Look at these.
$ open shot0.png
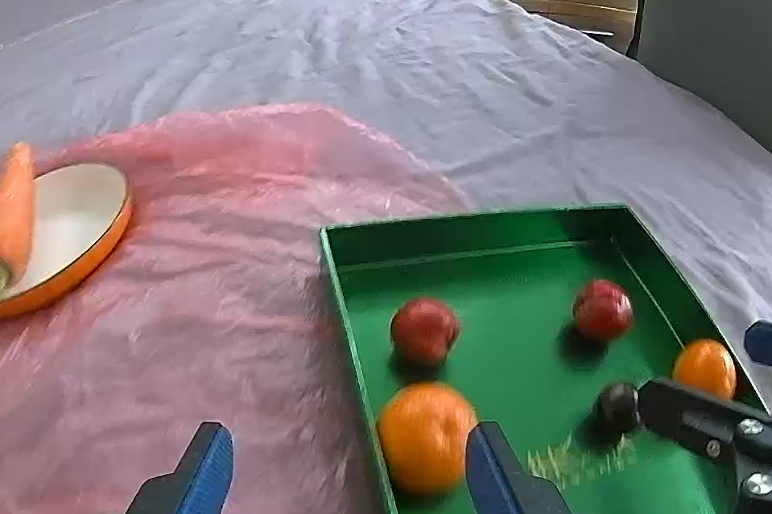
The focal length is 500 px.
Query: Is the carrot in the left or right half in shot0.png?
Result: Left.
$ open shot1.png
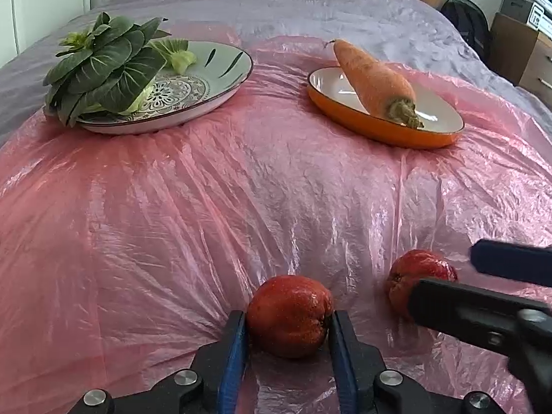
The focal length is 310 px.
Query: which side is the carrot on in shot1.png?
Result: Right.
